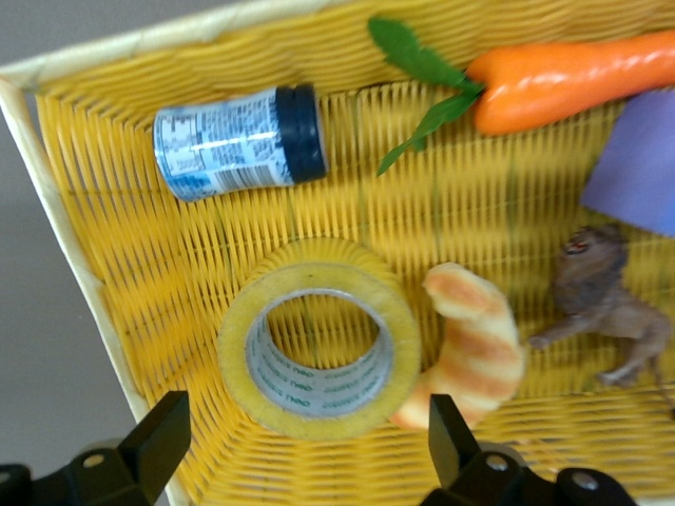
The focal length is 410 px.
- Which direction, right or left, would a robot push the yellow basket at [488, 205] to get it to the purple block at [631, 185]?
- Right
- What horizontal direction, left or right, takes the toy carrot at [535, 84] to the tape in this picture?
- Left
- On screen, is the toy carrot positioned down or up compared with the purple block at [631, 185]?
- Up
